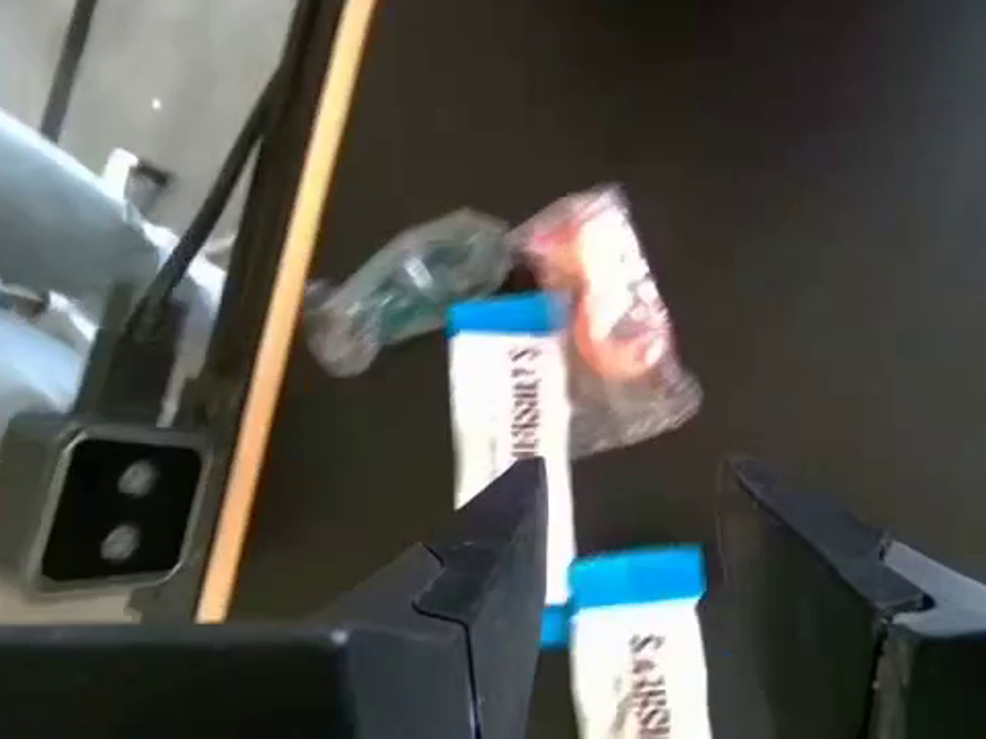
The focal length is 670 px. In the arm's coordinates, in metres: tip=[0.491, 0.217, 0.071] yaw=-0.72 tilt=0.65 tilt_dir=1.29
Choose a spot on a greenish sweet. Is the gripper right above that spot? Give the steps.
Greenish sweet: pixel (393, 306)
Going straight down, the gripper lands at: (700, 497)
Offset right in the picture: about -0.082 m
Offset up in the picture: about 0.053 m
Picture right, in the arm's axes = (cos(yaw), sin(yaw)) = (cos(-0.72), sin(-0.72)) = (0.752, -0.659)
Picture up, in the arm's axes = (-sin(yaw), cos(yaw)) = (0.659, 0.752)
Move = offset right * picture right + offset up * picture up = -0.082 * (0.752, -0.659) + 0.053 * (0.659, 0.752) = (-0.027, 0.094) m
Target = tip + move = (0.491, 0.217) + (-0.027, 0.094) = (0.464, 0.311) m
Distance to move = sqrt((-0.027)^2 + 0.094^2) = 0.098 m
Lined up (within 0.02 m)? 0.098 >= 0.02, so no
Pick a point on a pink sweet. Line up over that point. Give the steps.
Pink sweet: pixel (609, 331)
Going straight down, the gripper lands at: (700, 497)
Offset right in the picture: about -0.021 m
Offset up in the picture: about 0.042 m
Picture right, in the arm's axes = (cos(yaw), sin(yaw)) = (cos(-0.72), sin(-0.72)) = (0.752, -0.659)
Picture up, in the arm's axes = (-sin(yaw), cos(yaw)) = (0.659, 0.752)
Move = offset right * picture right + offset up * picture up = -0.021 * (0.752, -0.659) + 0.042 * (0.659, 0.752) = (0.012, 0.045) m
Target = tip + move = (0.491, 0.217) + (0.012, 0.045) = (0.503, 0.262) m
Distance to move = sqrt(0.012^2 + 0.045^2) = 0.047 m
Lined up already (within 0.02 m)? 0.047 >= 0.02, so no
